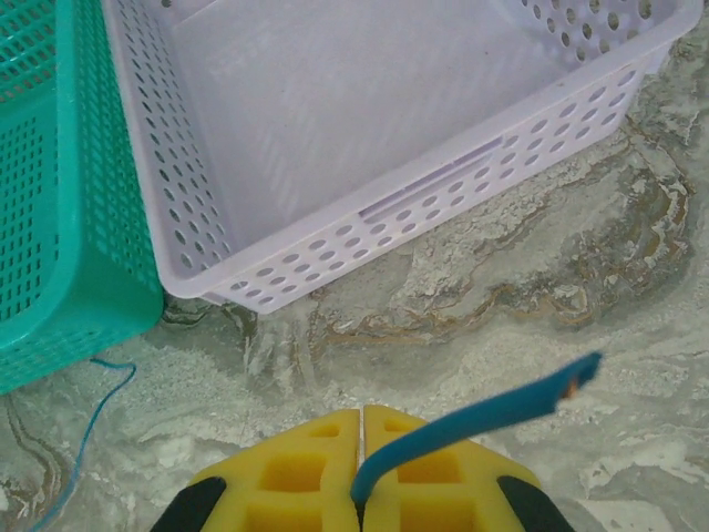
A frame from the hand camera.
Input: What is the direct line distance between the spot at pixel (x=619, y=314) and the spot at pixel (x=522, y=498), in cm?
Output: 18.9 cm
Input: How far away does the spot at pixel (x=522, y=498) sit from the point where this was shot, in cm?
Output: 5.8 cm
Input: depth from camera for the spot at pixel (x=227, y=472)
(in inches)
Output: 2.6 in
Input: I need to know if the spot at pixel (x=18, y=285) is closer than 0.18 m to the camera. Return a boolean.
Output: false
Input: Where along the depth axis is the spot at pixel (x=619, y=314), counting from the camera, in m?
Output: 0.212 m
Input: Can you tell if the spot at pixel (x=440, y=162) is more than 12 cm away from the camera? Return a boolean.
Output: true
